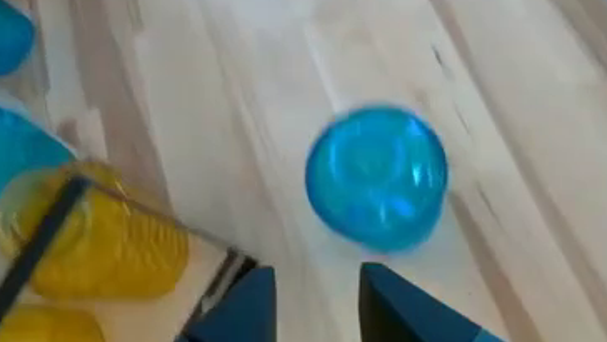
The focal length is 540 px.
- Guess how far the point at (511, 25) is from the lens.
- I'd say 35.9 cm.
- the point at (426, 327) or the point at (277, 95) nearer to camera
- The point at (426, 327), I think.
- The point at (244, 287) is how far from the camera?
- The camera is 9.2 cm from the point at (244, 287).
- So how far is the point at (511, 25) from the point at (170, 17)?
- It's about 26.3 cm.
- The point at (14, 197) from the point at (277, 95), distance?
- Estimated: 19.9 cm.
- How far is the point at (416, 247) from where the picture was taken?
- Looks like 33.0 cm.
